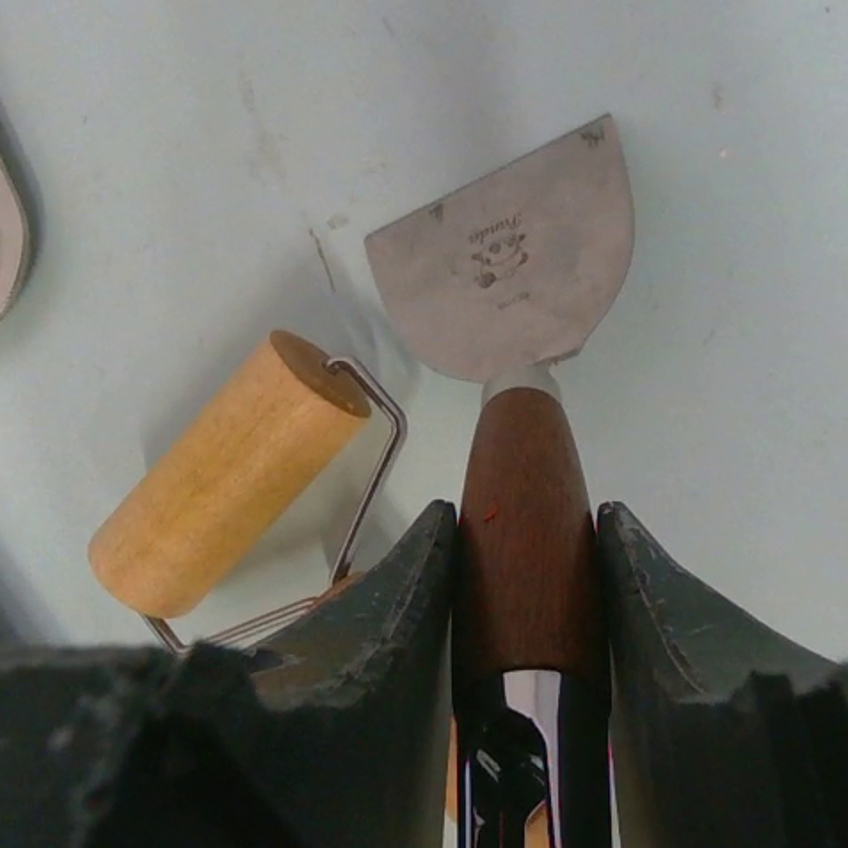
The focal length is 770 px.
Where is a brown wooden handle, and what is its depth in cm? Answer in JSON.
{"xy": [528, 614], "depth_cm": 10.9}
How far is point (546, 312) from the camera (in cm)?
22.1
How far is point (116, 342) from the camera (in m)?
0.286
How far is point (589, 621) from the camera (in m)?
0.112
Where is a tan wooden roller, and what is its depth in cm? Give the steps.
Pixel: (278, 422)
Edges: (117, 596), (325, 369)
Size in the image = √((325 − 117)² + (596 − 369)²) = 308 px
Physical size ≈ 9.5 cm
Depth = focal length × physical size / size in the image = 770 × 9.5 / 308 = 23.8 cm
